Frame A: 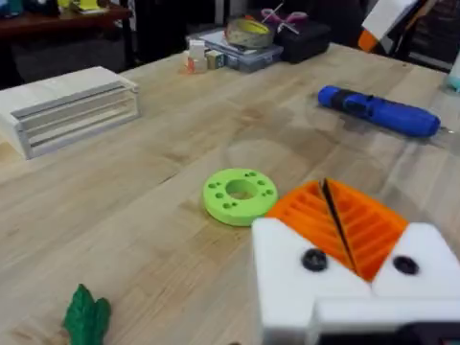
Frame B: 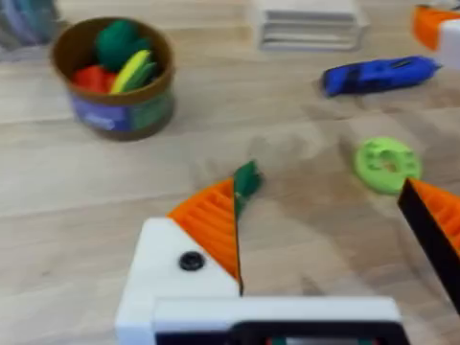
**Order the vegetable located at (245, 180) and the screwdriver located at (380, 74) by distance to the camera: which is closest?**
vegetable

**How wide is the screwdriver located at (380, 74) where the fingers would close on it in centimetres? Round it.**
5

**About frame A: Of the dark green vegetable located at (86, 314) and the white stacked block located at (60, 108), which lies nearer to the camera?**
dark green vegetable

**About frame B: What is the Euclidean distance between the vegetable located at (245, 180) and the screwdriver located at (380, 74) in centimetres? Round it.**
30

